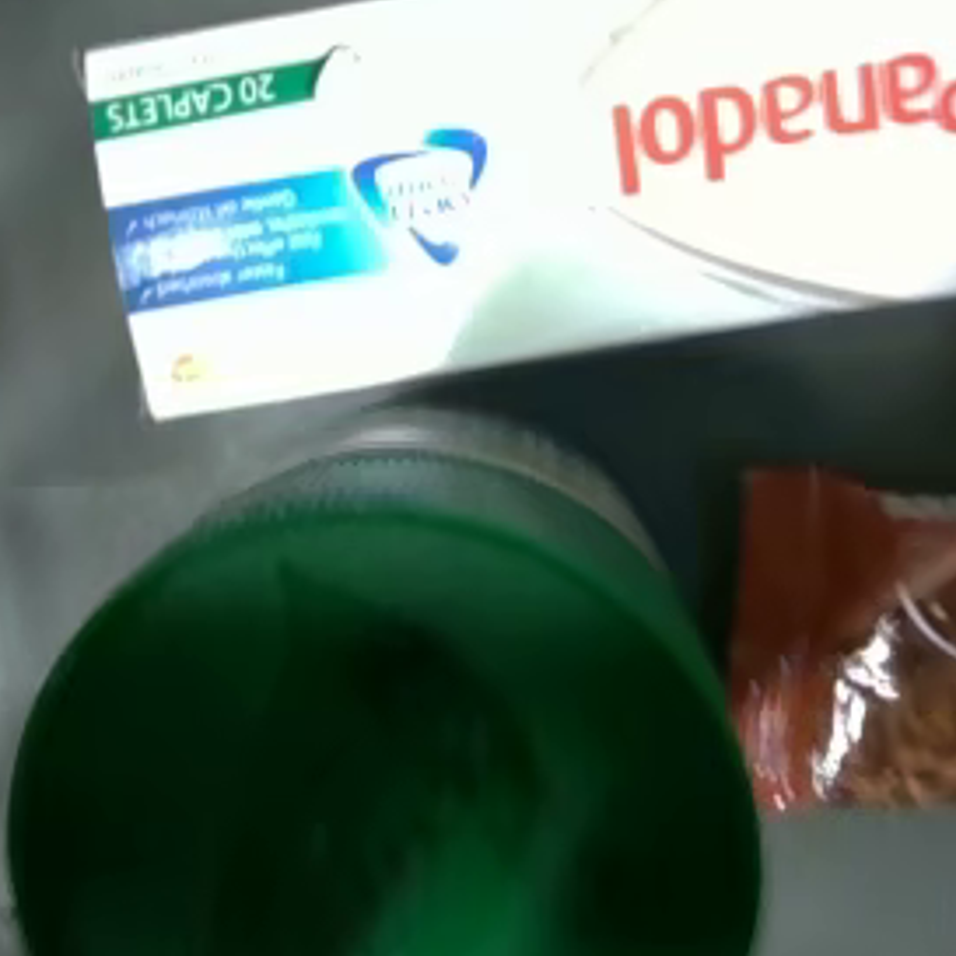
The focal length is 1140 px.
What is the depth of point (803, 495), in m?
0.164
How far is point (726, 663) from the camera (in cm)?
17.2
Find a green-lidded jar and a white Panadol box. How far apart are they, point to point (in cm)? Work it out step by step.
Green-lidded jar: at (390, 817), depth ≈ 9.0 cm
White Panadol box: at (716, 134), depth ≈ 14.3 cm
Difference across the image ≈ 7.9 cm
Depth difference = 14.3 - 9.0 = 5.3 cm
Straight-line distance = √(difference across the image² + depth difference²) = √(7.9² + 5.3²) = 9.5 cm
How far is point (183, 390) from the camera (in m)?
0.154
